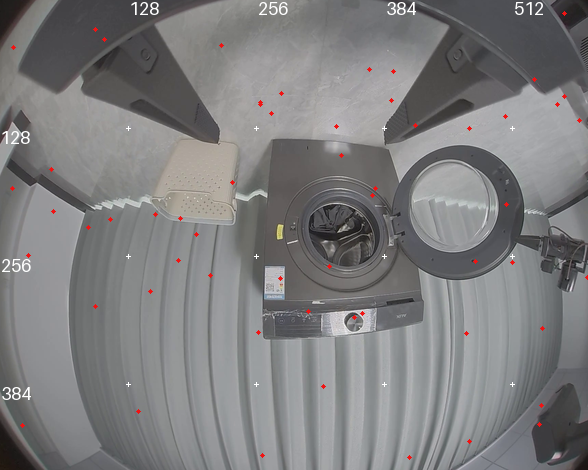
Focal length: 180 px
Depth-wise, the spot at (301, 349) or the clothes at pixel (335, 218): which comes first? The clothes at pixel (335, 218)
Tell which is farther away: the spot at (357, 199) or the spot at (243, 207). The spot at (243, 207)
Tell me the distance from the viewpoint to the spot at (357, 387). Approximately 85.4 cm
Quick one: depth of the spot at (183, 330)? Approximately 98.7 cm
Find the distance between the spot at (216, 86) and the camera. Approximately 51.1 cm
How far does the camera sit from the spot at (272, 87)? Approximately 53.2 cm
